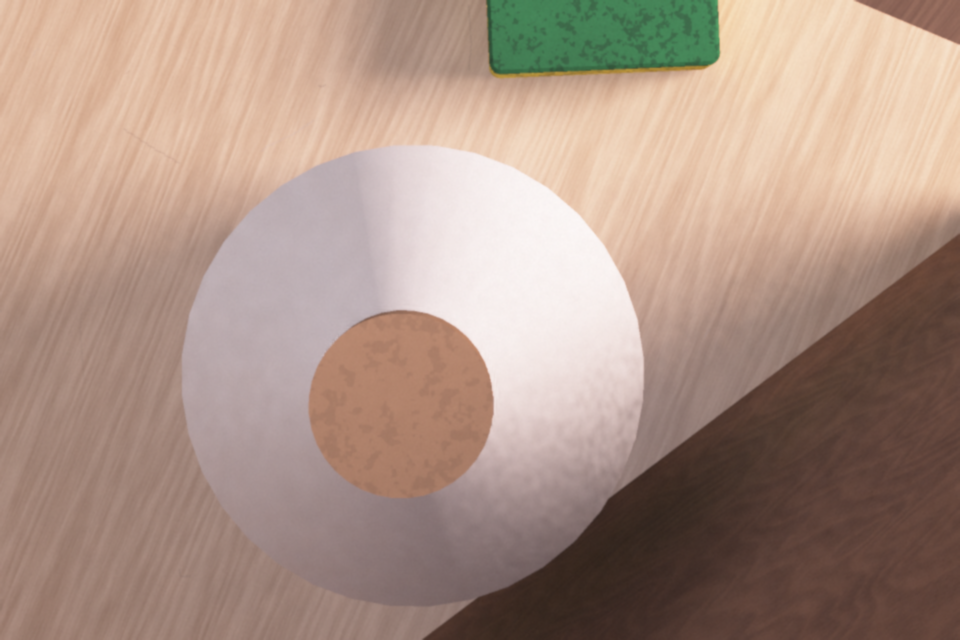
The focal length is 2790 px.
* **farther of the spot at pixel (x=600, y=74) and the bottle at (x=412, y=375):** the spot at pixel (x=600, y=74)
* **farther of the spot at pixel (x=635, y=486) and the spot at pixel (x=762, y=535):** the spot at pixel (x=635, y=486)
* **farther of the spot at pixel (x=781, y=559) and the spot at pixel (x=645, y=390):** the spot at pixel (x=645, y=390)
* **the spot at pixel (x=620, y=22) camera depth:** 72.9cm
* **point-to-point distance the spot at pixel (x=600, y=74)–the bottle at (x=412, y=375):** 32.0cm
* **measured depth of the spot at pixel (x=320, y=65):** 75.9cm
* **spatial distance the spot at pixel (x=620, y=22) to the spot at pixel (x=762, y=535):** 21.9cm
